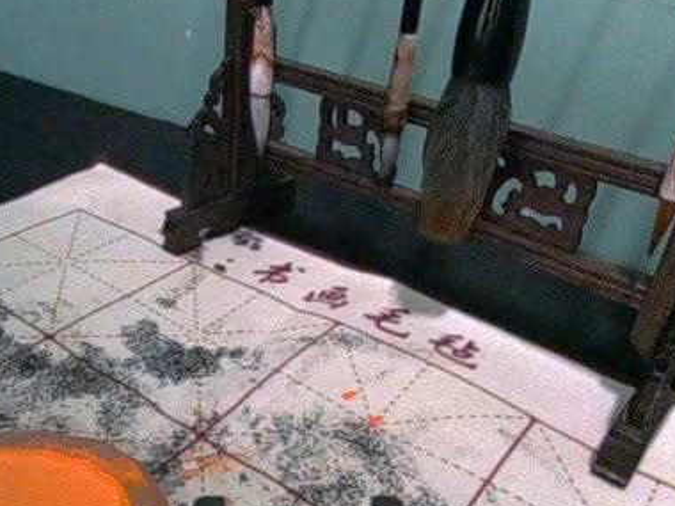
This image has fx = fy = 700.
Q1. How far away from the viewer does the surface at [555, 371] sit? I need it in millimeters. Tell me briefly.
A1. The distance from the camera to the surface at [555, 371] is 329 millimeters.

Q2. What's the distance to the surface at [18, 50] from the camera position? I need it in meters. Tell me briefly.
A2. The surface at [18, 50] is at a depth of 0.67 meters.

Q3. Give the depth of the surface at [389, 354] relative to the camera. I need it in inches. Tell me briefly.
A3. The camera is separated from the surface at [389, 354] by 13 inches.

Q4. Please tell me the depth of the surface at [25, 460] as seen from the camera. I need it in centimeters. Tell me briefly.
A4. From the lens, the surface at [25, 460] is about 23 centimeters away.

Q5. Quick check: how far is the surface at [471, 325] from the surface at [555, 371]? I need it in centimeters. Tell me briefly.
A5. Straight-line distance, the surface at [471, 325] to the surface at [555, 371]: 5 centimeters.

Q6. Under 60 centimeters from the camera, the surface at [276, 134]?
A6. Yes

